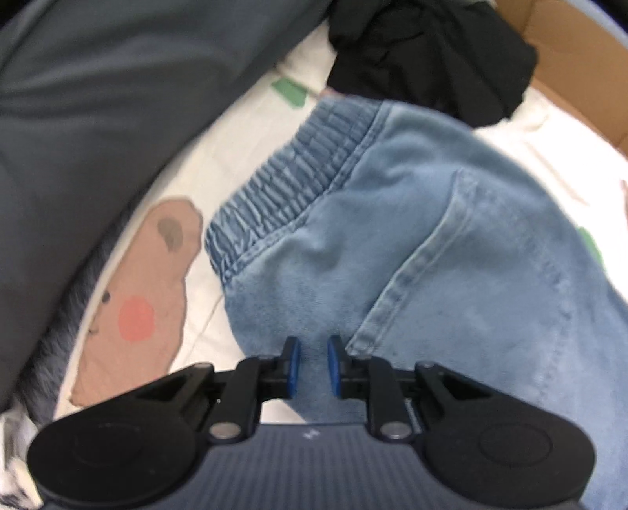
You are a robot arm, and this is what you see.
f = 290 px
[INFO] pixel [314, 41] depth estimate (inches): 10
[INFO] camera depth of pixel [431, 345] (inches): 6
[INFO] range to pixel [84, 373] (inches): 7
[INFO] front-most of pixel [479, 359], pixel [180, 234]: pixel [479, 359]
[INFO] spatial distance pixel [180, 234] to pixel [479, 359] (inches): 9
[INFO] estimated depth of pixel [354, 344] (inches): 6
